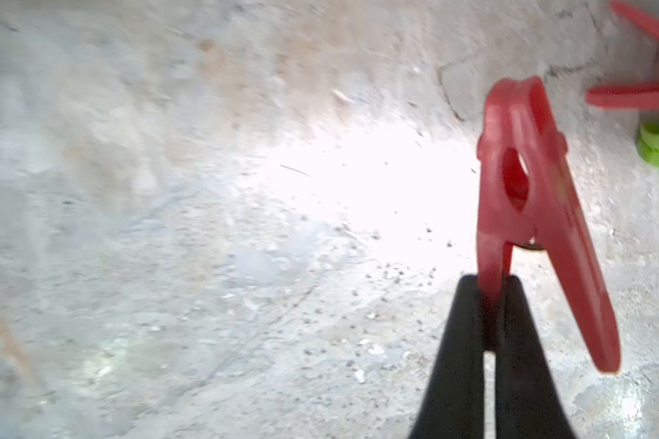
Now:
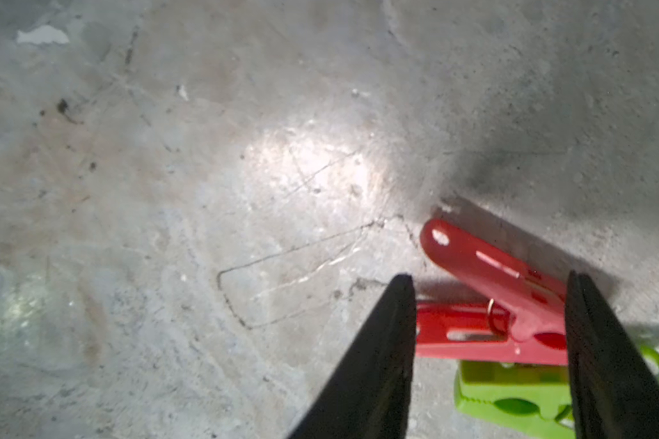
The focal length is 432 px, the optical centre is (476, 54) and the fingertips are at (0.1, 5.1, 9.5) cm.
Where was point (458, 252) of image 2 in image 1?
[637, 20]
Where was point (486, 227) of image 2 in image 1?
[656, 7]
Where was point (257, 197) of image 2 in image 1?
out of view
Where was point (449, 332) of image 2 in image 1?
[634, 93]
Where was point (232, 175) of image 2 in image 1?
out of view
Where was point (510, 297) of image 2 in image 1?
out of view
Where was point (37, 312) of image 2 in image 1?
[300, 117]
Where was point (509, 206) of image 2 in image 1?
out of view
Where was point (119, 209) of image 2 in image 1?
[368, 17]
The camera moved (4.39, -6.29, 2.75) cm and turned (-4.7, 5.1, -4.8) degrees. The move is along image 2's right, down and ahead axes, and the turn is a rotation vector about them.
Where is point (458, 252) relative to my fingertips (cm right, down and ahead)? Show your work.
In image 1: (637, 20)
Lens distortion: small
With the camera's turn undone = (637, 20) rotated by (4.7, -5.1, 4.8) degrees = (599, -3)
Shift in y = -3 - 252 = -255 px
Pixels from centre = -3 - 54 = -57 px
Depth = (focal length × move down - pixels from centre × move ahead) / shift = (432 × (-6.29) - (-57) × 2.75) / (-255) = (-2717.28 - (-156.75)) / (-255) = -2560.53 / (-255) = 10.0 cm
Right of the camera ≈ -0.4 cm
Down from the camera ≈ 4.3 cm
From the fingertips = (right, down, depth) - fingertips = (-0.4, 4.3, 10.0) - (0.1, 5.1, 9.5) = (-0.5, -0.8, 0.5) cm
Between the fingers? maybe
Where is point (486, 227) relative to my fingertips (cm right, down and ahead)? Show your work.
In image 1: (656, 7)
Lens distortion: small
With the camera's turn undone = (656, 7) rotated by (4.7, -5.1, 4.8) degrees = (619, -14)
Shift in y = -14 - 227 = -241 px
Pixels from centre = -14 - 54 = -68 px
Depth = (focal length × move down - pixels from centre × move ahead) / shift = (432 × (-6.29) - (-68) × 2.75) / (-241) = (-2717.28 - (-187)) / (-241) = -2530.28 / (-241) = 10.5 cm
Right of the camera ≈ 0.2 cm
Down from the camera ≈ 3.9 cm
From the fingertips = (right, down, depth) - fingertips = (0.2, 3.9, 10.5) - (0.1, 5.1, 9.5) = (0.1, -1.2, 1.0) cm
Between the fingers? maybe
